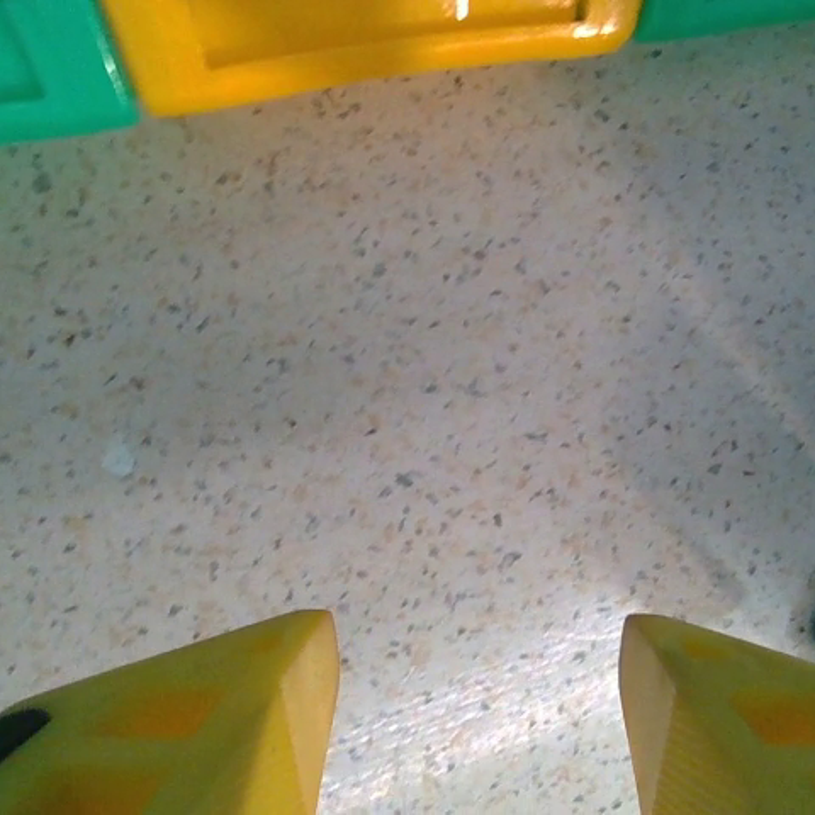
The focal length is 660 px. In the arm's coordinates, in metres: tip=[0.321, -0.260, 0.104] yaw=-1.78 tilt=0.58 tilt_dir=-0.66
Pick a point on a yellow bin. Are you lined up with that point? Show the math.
Yellow bin: at (365, 50)
Going straight down, the gripper lands at: (388, 547)
Error right in the picture ≈ -0.011 m
Error up in the picture ≈ 0.118 m
Picture right, in the arm's axes = (cos(yaw), sin(yaw)) = (cos(-1.78), sin(-1.78)) = (-0.208, -0.978)
Picture up, in the arm's axes = (-sin(yaw), cos(yaw)) = (0.978, -0.208)
Move = error right × picture right + error up × picture up = -0.011 × (-0.208, -0.978) + 0.118 × (0.978, -0.208) = (0.118, -0.014) m
Target = tip + move = (0.321, -0.260) + (0.118, -0.014) = (0.439, -0.274) m
Length of the move = √(0.118² + (-0.014)²) = 0.119 m
Lined up (within 0.02 m)? 0.119 ≥ 0.02, so no
